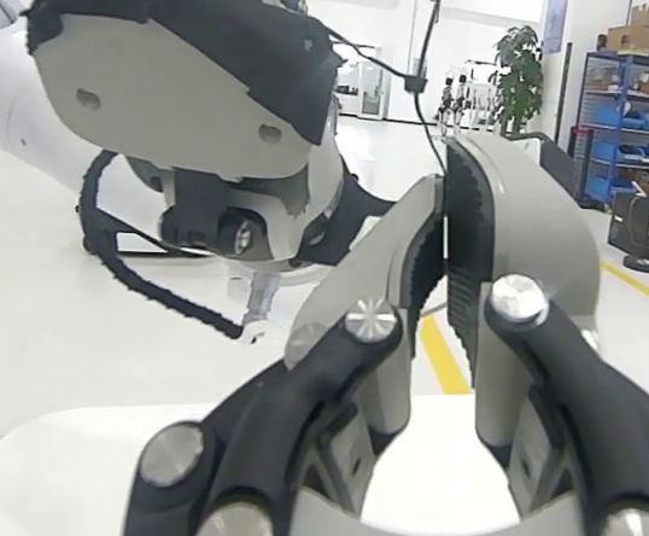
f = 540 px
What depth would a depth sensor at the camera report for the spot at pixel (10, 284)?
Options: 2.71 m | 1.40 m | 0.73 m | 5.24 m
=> 2.71 m
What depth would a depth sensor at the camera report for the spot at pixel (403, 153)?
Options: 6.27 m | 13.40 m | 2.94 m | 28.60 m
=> 6.27 m
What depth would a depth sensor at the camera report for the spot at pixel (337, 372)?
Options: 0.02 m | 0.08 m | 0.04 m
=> 0.08 m
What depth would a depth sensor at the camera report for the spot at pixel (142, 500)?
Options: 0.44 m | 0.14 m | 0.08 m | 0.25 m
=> 0.08 m
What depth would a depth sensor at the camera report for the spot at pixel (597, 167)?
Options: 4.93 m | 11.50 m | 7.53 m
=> 4.93 m
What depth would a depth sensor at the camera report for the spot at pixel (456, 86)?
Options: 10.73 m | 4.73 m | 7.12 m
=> 7.12 m
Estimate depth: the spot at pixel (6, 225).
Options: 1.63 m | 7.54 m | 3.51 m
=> 3.51 m
